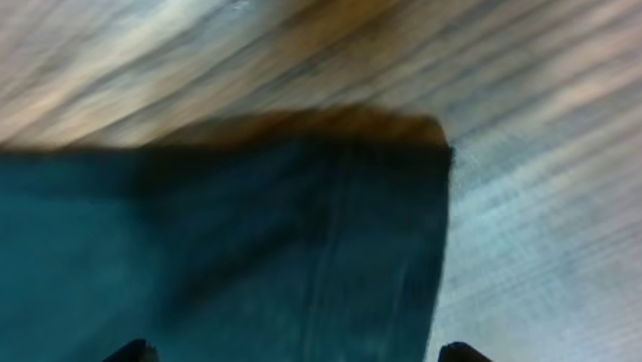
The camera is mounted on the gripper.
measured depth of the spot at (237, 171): 108mm
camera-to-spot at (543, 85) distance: 101mm
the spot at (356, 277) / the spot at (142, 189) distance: 58mm
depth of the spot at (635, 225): 117mm
